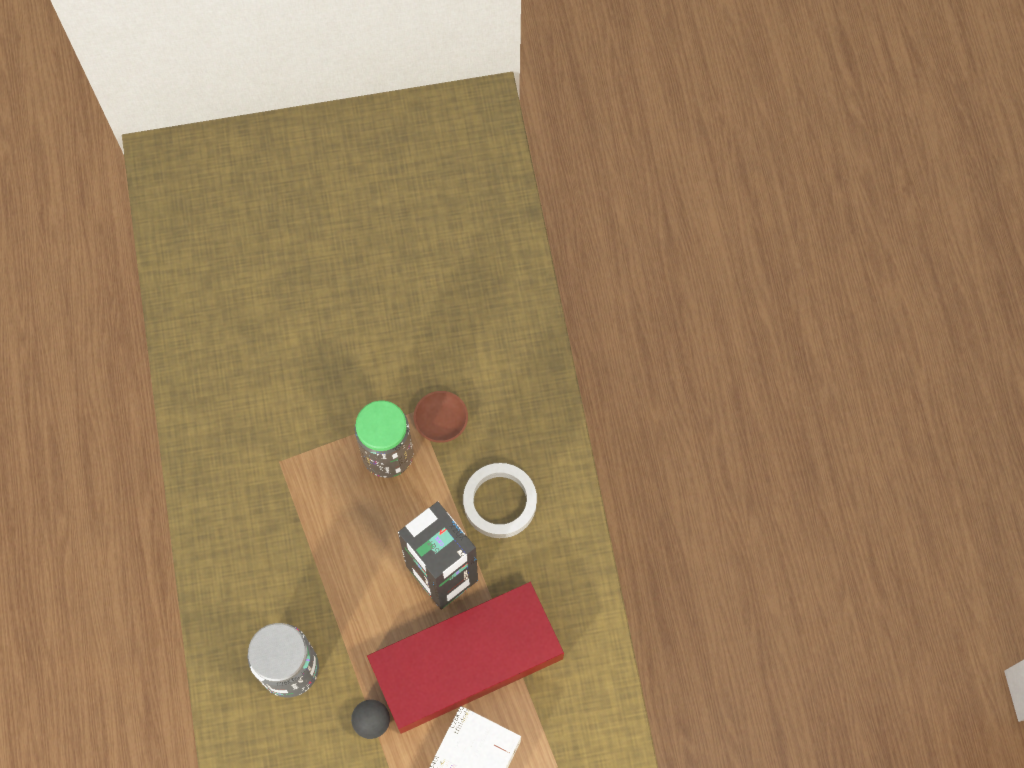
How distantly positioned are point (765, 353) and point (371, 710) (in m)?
1.459

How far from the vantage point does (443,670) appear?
2247mm

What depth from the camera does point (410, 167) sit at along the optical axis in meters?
2.545

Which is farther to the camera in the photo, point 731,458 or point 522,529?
point 731,458

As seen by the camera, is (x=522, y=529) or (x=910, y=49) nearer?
(x=522, y=529)

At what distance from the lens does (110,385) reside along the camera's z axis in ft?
11.094

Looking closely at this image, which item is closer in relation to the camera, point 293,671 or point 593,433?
point 293,671

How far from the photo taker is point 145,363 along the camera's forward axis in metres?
3.397

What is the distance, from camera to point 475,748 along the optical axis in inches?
86.88

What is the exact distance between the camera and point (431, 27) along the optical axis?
7.990ft

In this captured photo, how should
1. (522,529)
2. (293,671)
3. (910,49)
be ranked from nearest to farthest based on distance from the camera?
(293,671)
(522,529)
(910,49)

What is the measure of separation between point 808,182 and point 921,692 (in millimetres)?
1080

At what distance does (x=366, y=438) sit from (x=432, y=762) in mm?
437

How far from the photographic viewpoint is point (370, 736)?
223.4 cm

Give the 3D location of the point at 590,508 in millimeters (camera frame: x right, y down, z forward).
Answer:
(111, 176, 2374)

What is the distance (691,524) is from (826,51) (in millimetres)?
1104

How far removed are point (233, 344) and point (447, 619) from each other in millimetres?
527

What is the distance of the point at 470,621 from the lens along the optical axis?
2.268 metres

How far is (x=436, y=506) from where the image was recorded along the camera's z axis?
2164 millimetres

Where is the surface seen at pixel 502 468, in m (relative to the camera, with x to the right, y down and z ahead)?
(-0.013, 0.119, 2.367)

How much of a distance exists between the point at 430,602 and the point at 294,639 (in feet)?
0.746

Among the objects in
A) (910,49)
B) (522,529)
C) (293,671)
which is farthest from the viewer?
(910,49)

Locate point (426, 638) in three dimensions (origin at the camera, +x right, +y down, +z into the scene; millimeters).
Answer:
(-115, 343, 2260)
